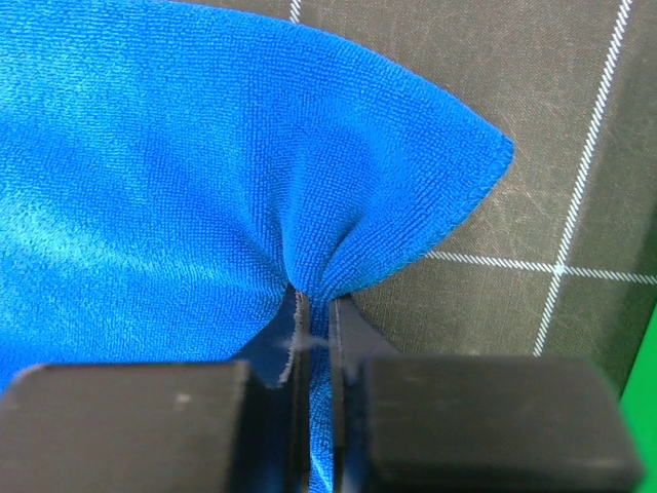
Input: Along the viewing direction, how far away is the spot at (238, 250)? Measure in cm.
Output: The z-distance from the camera to the spot at (238, 250) is 13.4 centimetres.
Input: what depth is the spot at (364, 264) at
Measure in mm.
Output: The depth of the spot at (364, 264) is 118 millimetres.
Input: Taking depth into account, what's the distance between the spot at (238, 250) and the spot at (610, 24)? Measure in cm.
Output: The distance of the spot at (238, 250) from the spot at (610, 24) is about 14.1 centimetres.
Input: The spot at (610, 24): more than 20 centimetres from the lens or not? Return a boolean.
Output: False
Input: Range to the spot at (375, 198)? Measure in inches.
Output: The spot at (375, 198) lies at roughly 4.6 inches from the camera.
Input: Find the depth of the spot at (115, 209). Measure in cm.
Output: From the lens, the spot at (115, 209) is about 13.4 centimetres away.
